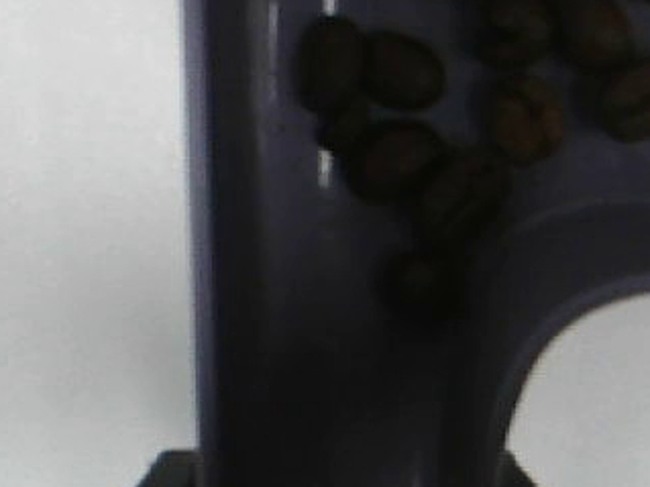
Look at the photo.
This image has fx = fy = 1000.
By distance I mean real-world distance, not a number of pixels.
Give me the direct distance from the point at (27, 111) to the point at (170, 320).
~3.7 centimeters
Tell me if the point at (37, 339) is nearer to the camera than 32 centimeters.
Yes
How far off is the point at (583, 369) from whoever took this picture?
~15.1 centimeters
What's the depth of the point at (168, 127) in this frame?
~14.5 centimeters
What's the length of the vector from the point at (33, 151) to the point at (37, 394)?
~3.8 centimeters
How far back from the lens is the point at (27, 111)?
~14.5 centimeters
Estimate the camera's range to the point at (170, 320).
~15.2 centimeters
